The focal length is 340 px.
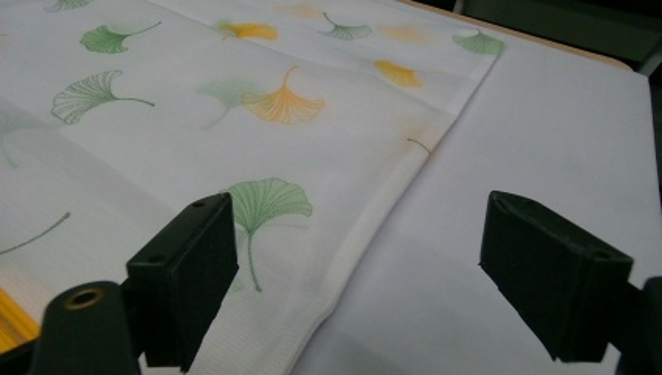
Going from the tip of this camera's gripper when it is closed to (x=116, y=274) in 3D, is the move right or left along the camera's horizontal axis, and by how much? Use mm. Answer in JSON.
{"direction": "left", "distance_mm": 102}

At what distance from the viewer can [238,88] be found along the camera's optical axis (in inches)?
9.68

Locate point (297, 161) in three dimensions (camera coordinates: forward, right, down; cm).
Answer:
(19.8, -1.9, -1.5)

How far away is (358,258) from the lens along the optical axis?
6.19 inches

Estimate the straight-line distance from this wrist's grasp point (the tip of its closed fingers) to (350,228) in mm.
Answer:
57

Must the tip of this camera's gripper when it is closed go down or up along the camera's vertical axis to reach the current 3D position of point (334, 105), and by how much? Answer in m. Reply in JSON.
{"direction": "up", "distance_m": 0.064}

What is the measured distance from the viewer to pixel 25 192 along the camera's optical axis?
0.560ft

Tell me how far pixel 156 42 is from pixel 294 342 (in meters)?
0.27

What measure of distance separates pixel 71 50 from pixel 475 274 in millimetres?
325

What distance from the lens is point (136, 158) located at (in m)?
0.19

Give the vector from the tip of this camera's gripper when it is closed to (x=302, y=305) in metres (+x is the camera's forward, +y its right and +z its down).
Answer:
(0.031, -0.021, 0.043)

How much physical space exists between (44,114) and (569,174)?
1.086ft

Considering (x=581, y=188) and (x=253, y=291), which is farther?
(x=581, y=188)

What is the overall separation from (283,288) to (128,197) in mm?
96

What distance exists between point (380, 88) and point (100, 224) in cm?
19.8

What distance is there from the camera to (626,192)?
0.670 ft

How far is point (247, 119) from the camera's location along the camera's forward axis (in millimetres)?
222

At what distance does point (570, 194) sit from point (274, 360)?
0.19 m

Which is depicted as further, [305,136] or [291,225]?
[305,136]

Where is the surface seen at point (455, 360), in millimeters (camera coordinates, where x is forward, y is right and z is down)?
(132, 49, 68)

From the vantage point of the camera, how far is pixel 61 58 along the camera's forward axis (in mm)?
256

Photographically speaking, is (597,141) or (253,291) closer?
(253,291)

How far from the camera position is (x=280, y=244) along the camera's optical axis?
0.16 metres

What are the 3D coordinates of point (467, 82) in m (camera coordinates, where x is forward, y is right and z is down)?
(0.274, 0.111, -0.085)

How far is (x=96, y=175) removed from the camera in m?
0.18
